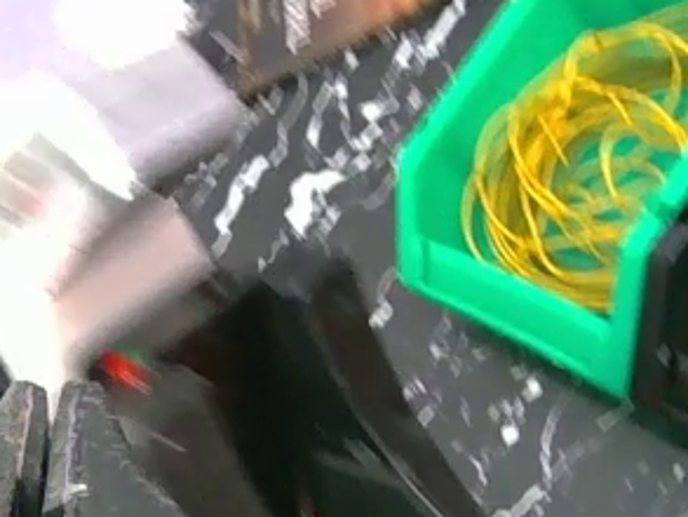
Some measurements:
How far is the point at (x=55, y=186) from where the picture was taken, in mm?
184
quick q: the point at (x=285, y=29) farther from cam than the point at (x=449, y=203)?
yes
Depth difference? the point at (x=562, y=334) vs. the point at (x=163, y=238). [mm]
217
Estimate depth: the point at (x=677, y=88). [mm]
479
